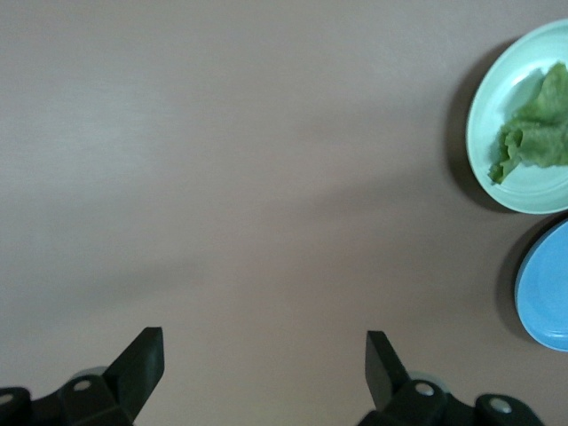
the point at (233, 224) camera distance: 0.39 meters.
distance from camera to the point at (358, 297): 0.43 meters.
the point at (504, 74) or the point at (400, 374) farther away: The point at (504, 74).
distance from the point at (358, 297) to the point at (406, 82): 0.26 meters.
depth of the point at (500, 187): 0.40 meters.
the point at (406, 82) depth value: 0.37 meters.
